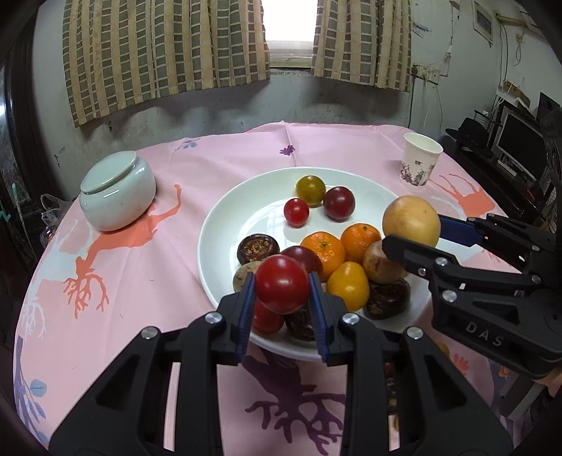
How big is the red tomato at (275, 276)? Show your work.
Actual size ≈ 3.1 cm
Opposite edges: (262, 261), (300, 306)
Size in pixels = √((300 − 262)² + (306 − 261)²) = 59 px
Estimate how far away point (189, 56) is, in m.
0.545
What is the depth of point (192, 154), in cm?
38.3
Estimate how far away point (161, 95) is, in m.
0.597
